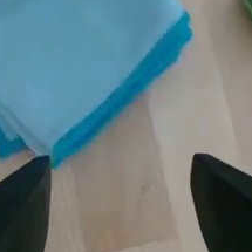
Need to know the nearer one: the blue towel located at (x=24, y=21) or pixel (x=25, y=174).
Answer: Pixel (x=25, y=174).
From where this photo was taken, how far away is pixel (x=172, y=194)?
Answer: ~21 centimeters.
Length of the straight line joining pixel (x=80, y=202) and the blue towel located at (x=24, y=21)?
Answer: ~10 centimeters.
Based on this photo, what's the distance between pixel (x=123, y=12) and pixel (x=235, y=150)?
Answer: ~10 centimeters.
Work out how far pixel (x=235, y=150) is from the camera's viewpoint.
Answer: ~22 centimeters.
what is the distance from camera to pixel (x=12, y=47) minus the distance to pixel (x=222, y=166)
Answer: ~9 centimeters.
What's the camera's distance to pixel (x=123, y=12)?
Answer: ~19 centimeters.
From this vantage point, how far off is pixel (x=80, y=202)?
Answer: ~19 centimeters.
